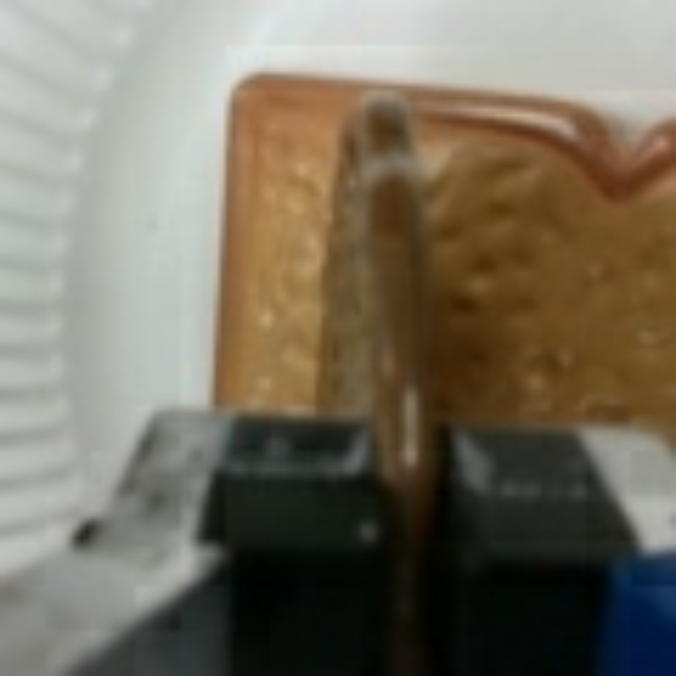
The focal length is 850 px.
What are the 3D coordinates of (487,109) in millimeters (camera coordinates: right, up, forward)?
(15, 31, 104)

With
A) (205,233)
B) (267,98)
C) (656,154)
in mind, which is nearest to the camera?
(656,154)

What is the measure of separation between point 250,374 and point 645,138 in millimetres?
62

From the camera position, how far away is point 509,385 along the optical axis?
0.107 meters

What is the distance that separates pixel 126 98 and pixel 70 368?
4.9cm

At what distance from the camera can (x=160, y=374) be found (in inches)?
6.09

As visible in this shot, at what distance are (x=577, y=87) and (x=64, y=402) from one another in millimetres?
103

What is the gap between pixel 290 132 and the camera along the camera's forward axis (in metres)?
0.115

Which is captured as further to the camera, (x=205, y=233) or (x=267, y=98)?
(x=205, y=233)

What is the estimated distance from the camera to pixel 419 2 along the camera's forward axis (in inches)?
4.73

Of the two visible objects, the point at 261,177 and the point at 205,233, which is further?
the point at 205,233

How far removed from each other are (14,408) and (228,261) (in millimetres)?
60

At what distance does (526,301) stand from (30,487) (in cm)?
10.2

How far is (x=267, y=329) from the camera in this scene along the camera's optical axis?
123mm

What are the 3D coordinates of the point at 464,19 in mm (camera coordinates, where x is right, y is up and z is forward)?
(14, 47, 118)

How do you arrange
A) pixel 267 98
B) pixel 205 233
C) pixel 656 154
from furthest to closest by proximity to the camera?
1. pixel 205 233
2. pixel 267 98
3. pixel 656 154

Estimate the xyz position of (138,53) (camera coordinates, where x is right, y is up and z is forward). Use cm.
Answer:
(-3.6, 4.9, 13.5)

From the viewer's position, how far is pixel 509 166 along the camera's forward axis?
0.103 m

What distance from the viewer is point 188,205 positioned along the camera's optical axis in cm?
14.5

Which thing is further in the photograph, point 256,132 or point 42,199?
point 42,199

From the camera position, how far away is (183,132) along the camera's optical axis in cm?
14.0

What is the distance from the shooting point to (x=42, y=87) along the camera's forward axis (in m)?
0.139

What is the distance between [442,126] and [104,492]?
95 mm
